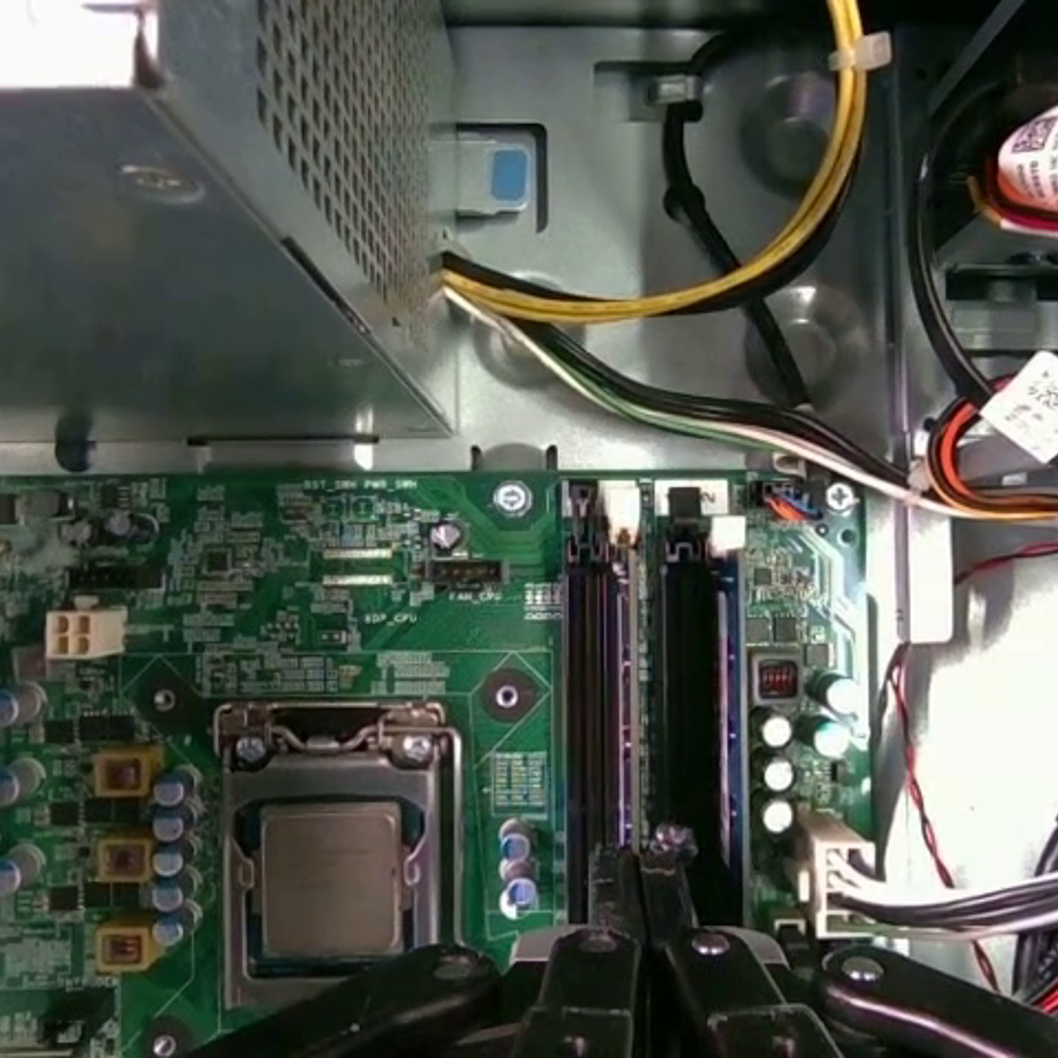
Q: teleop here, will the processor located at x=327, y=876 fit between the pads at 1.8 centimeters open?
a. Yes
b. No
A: b
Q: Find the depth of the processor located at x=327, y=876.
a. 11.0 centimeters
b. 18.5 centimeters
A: b
